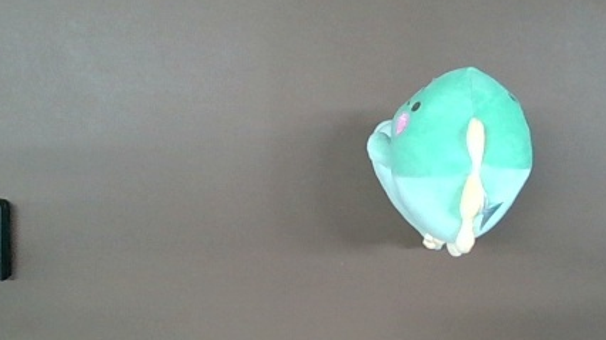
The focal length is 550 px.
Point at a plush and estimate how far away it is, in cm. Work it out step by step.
Position in the image: (450, 157)
Edge pixels: (410, 100), (504, 212)
Size in the image = √((504 − 410)² + (212 − 100)²) = 146 px
Actual size ≈ 10.8 cm
Depth = focal length × actual size / size in the image = 550 × 10.8 / 146 = 40.7 cm
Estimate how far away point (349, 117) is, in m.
0.545
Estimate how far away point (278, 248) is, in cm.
56.6
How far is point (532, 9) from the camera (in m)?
0.526
